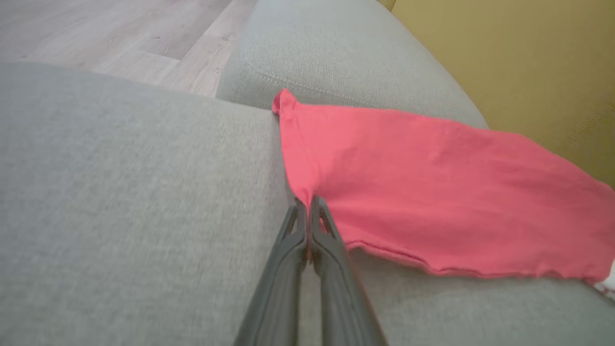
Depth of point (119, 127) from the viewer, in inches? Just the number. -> 6.5
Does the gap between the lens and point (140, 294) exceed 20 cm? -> no
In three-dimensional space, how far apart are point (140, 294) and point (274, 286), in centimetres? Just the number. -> 7.8
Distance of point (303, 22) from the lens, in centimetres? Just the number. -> 48.8
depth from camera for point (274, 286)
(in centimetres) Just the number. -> 6.4
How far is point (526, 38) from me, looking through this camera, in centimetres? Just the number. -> 49.3
